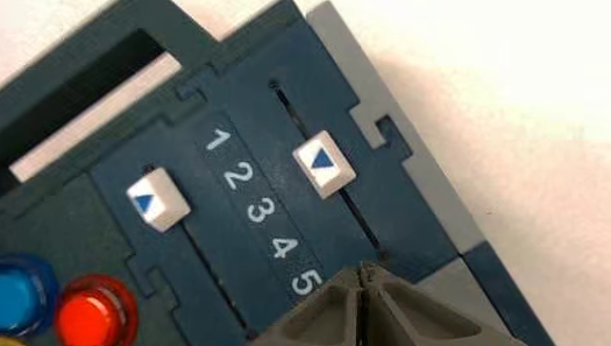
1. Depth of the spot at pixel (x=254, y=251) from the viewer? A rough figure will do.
17 centimeters
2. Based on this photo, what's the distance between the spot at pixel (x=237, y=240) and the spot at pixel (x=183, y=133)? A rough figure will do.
4 centimeters
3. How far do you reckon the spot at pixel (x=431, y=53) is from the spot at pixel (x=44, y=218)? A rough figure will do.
19 centimeters
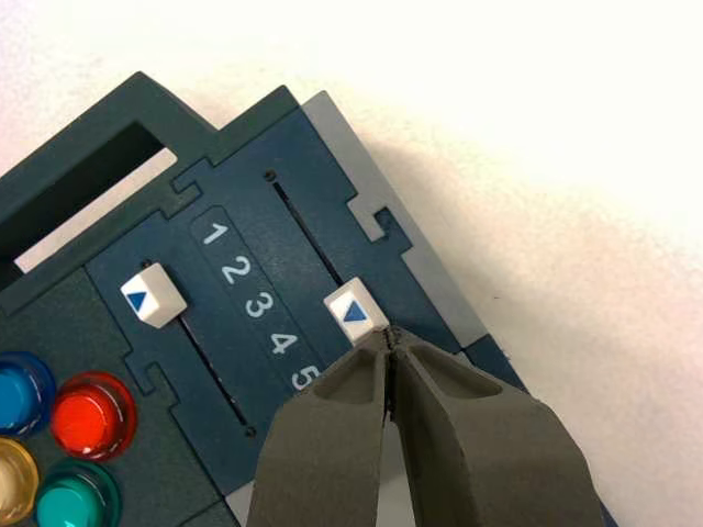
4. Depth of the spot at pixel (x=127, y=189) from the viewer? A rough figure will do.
26 centimeters
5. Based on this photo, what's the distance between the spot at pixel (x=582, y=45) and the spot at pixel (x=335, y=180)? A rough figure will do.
16 centimeters
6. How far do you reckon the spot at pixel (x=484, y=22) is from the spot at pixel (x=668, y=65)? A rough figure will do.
9 centimeters
